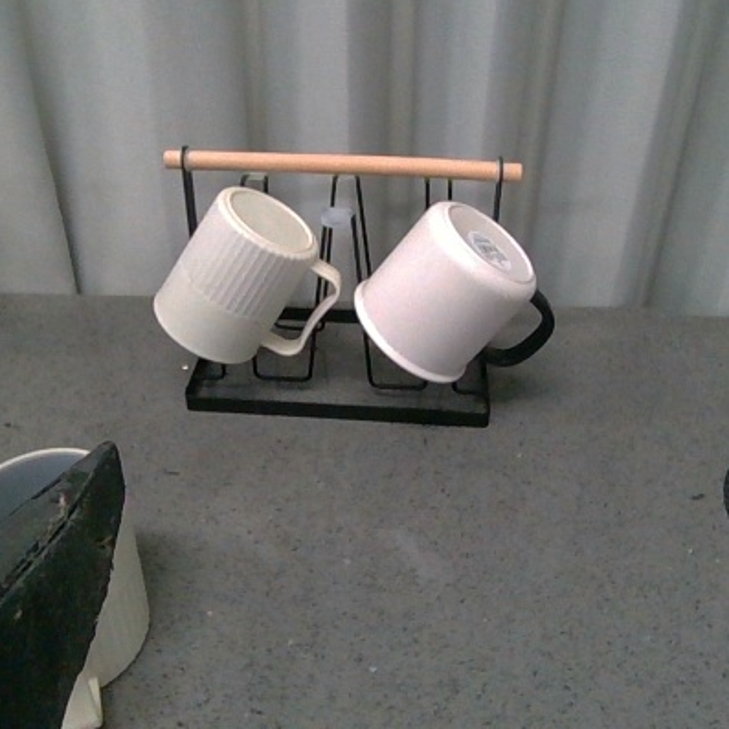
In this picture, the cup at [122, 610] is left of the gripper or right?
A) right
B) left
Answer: B
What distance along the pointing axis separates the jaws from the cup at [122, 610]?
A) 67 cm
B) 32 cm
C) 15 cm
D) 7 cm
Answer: C
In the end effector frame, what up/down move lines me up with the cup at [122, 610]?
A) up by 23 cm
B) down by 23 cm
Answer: B
